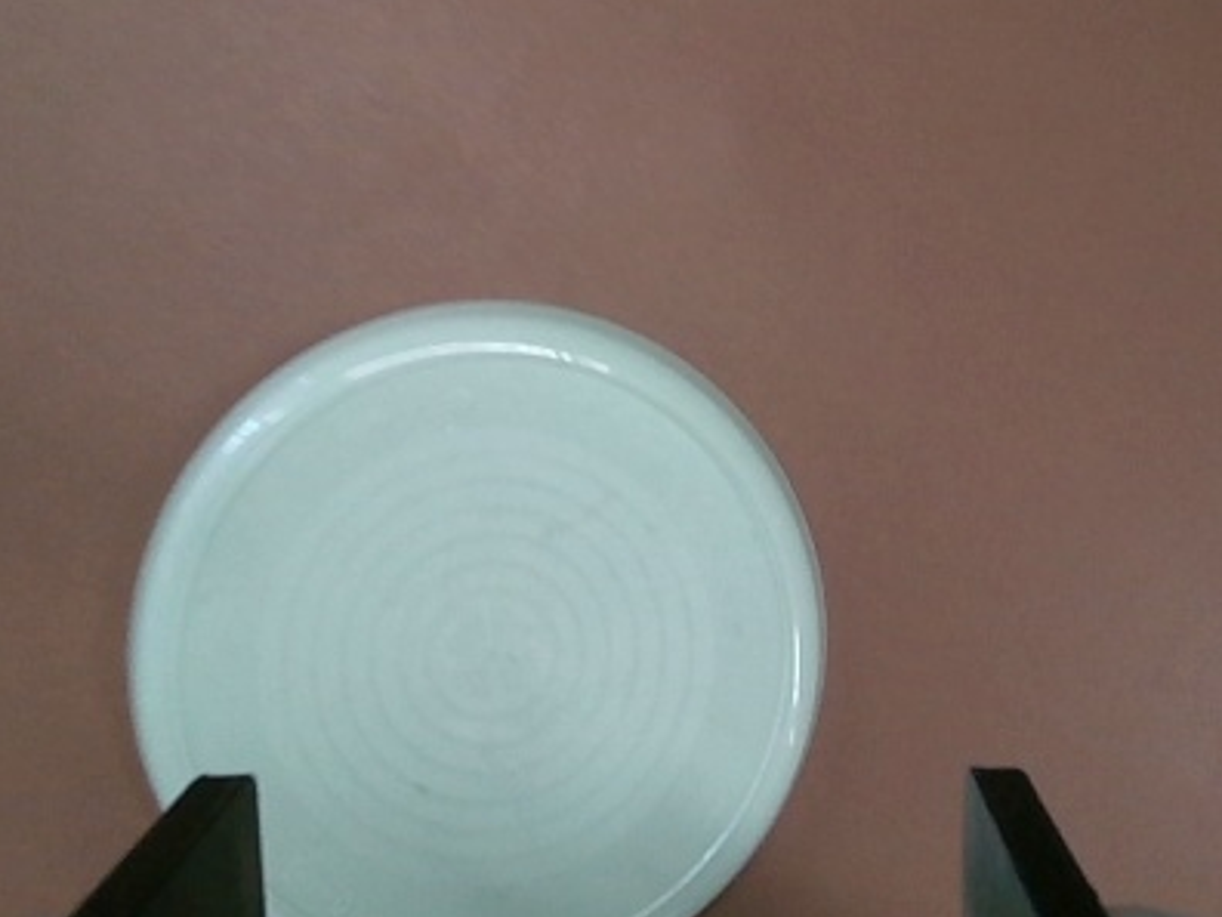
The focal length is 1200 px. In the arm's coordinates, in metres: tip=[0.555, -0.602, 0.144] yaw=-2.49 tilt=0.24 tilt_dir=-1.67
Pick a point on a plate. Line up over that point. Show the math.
Plate: at (482, 591)
Going straight down, the gripper lands at: (559, 639)
Error right in the image ≈ -0.019 m
Error up in the image ≈ 0.013 m
Image right, in the arm's axes = (cos(yaw), sin(yaw)) = (cos(-2.49), sin(-2.49)) = (-0.795, -0.606)
Image up, in the arm's axes = (-sin(yaw), cos(yaw)) = (0.606, -0.795)
Move = error right × image right + error up × image up = -0.019 × (-0.795, -0.606) + 0.013 × (0.606, -0.795) = (0.023, 0.001) m
Target = tip + move = (0.555, -0.602) + (0.023, 0.001) = (0.578, -0.601) m
Length of the move = √(0.023² + 0.001²) = 0.023 m
Lined up before the move (within 0.02 m)? 0.023 ≥ 0.02, so no
